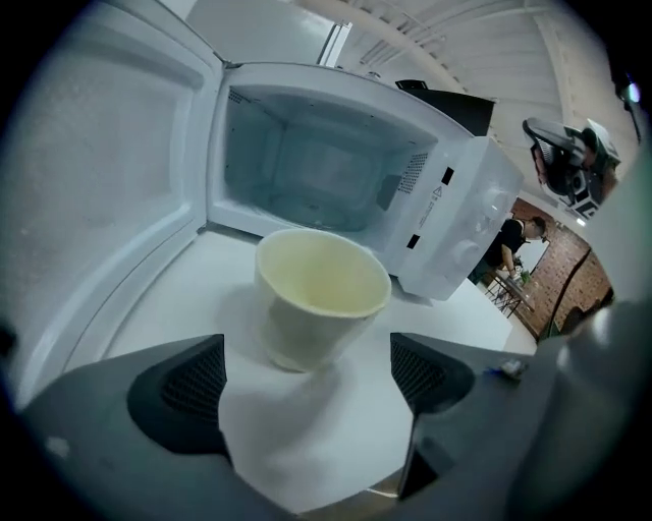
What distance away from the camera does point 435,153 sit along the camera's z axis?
14.2 cm

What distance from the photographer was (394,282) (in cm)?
22.9

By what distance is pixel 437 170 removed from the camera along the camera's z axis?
0.487 ft

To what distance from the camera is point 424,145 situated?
0.527 ft

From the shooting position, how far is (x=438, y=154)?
141mm
